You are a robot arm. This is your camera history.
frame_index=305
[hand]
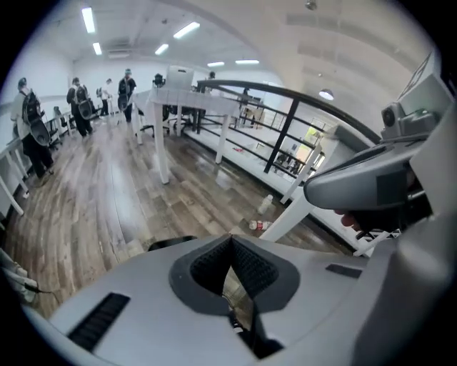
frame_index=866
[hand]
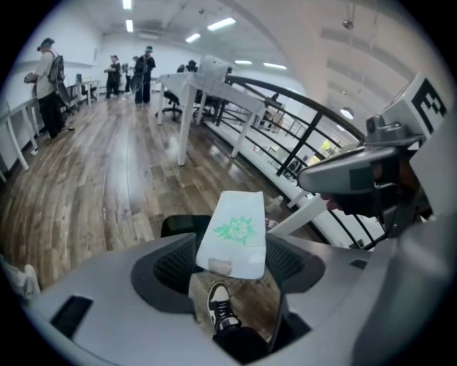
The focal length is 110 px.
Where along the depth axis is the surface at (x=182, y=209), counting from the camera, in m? 0.676
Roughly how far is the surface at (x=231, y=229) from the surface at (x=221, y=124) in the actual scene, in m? 2.228
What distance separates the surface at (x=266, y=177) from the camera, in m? 1.248
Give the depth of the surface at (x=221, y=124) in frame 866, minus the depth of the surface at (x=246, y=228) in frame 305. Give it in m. 1.215
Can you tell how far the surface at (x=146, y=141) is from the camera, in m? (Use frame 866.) 1.035
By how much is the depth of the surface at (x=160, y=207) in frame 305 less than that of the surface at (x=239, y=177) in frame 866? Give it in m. 0.425
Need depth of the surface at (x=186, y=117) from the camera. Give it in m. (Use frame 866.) 0.666
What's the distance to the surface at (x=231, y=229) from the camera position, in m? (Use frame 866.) 0.099
